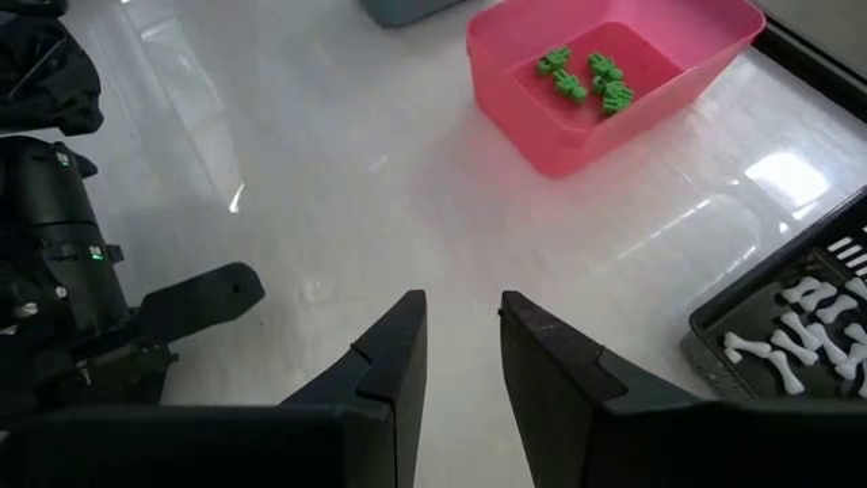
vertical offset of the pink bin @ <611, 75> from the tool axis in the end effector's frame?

Up: 5.9 cm.

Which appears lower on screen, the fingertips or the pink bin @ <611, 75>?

The fingertips.

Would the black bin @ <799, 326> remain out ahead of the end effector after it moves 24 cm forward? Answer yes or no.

No.

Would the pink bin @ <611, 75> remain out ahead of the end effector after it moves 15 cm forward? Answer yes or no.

Yes.

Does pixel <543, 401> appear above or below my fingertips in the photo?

Below.

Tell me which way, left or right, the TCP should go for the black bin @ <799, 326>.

Right.

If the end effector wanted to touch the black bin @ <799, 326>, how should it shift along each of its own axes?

Right: 21.9 cm / down: 8.7 cm / forward: 14.2 cm.

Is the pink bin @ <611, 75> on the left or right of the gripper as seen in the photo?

Right.

